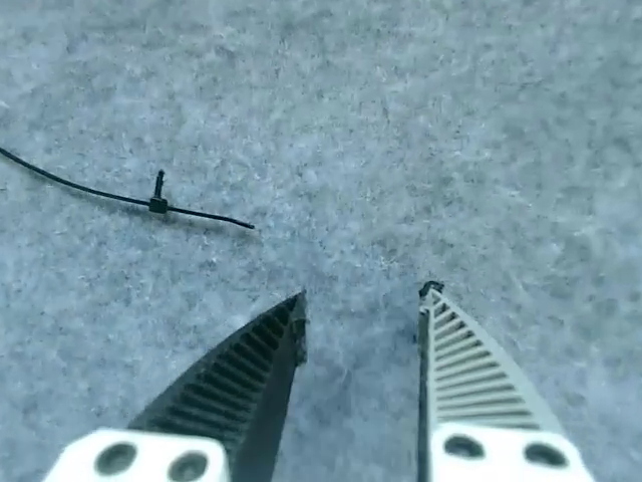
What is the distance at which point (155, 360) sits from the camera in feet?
0.47

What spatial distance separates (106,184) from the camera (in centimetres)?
15.9

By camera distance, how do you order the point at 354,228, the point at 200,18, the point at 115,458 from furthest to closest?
the point at 200,18 → the point at 354,228 → the point at 115,458

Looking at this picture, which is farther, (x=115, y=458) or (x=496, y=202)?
(x=496, y=202)

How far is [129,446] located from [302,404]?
0.06 m

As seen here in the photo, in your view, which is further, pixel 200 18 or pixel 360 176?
pixel 200 18

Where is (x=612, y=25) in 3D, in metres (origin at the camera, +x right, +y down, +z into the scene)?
(0.086, -0.064, 0.133)

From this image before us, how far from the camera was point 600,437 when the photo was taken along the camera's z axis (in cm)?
11.5

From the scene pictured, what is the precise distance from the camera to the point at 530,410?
0.08 m

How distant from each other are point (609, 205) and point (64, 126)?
0.18 metres

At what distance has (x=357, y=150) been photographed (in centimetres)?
14.2

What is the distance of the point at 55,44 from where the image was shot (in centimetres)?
17.4

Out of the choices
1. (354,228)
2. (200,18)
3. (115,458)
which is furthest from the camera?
(200,18)

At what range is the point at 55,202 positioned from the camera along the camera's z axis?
16.2cm

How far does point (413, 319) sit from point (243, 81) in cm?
9.7

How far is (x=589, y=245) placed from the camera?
0.12 metres

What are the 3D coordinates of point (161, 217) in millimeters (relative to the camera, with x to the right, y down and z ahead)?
(-54, -8, 152)

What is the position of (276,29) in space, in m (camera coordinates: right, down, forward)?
(-0.015, -0.072, 0.155)

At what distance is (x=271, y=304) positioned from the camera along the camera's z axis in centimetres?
13.9

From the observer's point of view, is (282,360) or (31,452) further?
(31,452)

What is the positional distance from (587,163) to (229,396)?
11.4cm

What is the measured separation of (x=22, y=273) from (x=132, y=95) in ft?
0.24

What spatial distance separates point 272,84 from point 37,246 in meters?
0.10
